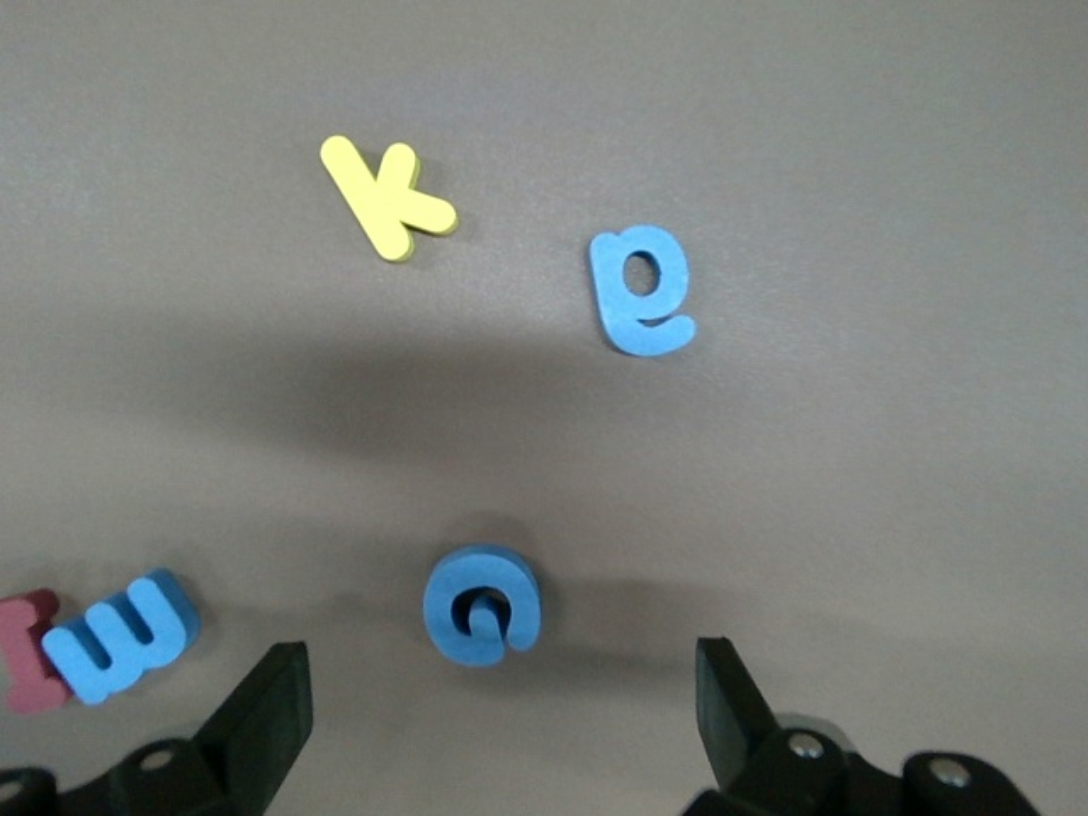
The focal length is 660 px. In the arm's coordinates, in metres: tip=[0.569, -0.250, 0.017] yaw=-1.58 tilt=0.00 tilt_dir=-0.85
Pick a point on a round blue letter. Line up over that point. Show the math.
Round blue letter: at (483, 606)
Going straight down, the gripper lands at: (506, 626)
Gap right in the picture ≈ -0.007 m
Gap up in the picture ≈ 0.005 m
Picture right, in the arm's axes = (cos(yaw), sin(yaw)) = (cos(-1.58), sin(-1.58)) = (-0.009, -1.000)
Picture up, in the arm's axes = (-sin(yaw), cos(yaw)) = (1.000, -0.009)
Move = gap right × picture right + gap up × picture up = -0.007 × (-0.009, -1.000) + 0.005 × (1.000, -0.009) = (0.005, 0.007) m
Target = tip + move = (0.569, -0.250) + (0.005, 0.007) = (0.574, -0.243) m
Distance to move = √(0.005² + 0.007²) = 0.009 m
Lined up to begin with (within 0.02 m)? 0.009 < 0.02, so yes
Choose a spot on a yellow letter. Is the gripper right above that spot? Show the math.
Yellow letter: at (388, 198)
Going straight down, the gripper lands at: (506, 626)
Gap right in the picture ≈ -0.028 m
Gap up in the picture ≈ 0.113 m
Picture right, in the arm's axes = (cos(yaw), sin(yaw)) = (cos(-1.58), sin(-1.58)) = (-0.009, -1.000)
Picture up, in the arm's axes = (-sin(yaw), cos(yaw)) = (1.000, -0.009)
Move = gap right × picture right + gap up × picture up = -0.028 × (-0.009, -1.000) + 0.113 × (1.000, -0.009) = (0.113, 0.027) m
Target = tip + move = (0.569, -0.250) + (0.113, 0.027) = (0.682, -0.223) m
Distance to move = √(0.113² + 0.027²) = 0.116 m
Lined up (within 0.02 m)? 0.116 ≥ 0.02, so no
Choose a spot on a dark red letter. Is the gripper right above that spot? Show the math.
Dark red letter: at (26, 651)
Going straight down, the gripper lands at: (506, 626)
Gap right in the picture ≈ -0.131 m
Gap up in the picture ≈ -0.006 m
Picture right, in the arm's axes = (cos(yaw), sin(yaw)) = (cos(-1.58), sin(-1.58)) = (-0.009, -1.000)
Picture up, in the arm's axes = (-sin(yaw), cos(yaw)) = (1.000, -0.009)
Move = gap right × picture right + gap up × picture up = -0.131 × (-0.009, -1.000) + (-0.006) × (1.000, -0.009) = (-0.005, 0.131) m
Target = tip + move = (0.569, -0.250) + (-0.005, 0.131) = (0.564, -0.119) m
Distance to move = √((-0.005)² + 0.131²) = 0.131 m
Lined up (within 0.02 m)? 0.131 ≥ 0.02, so no
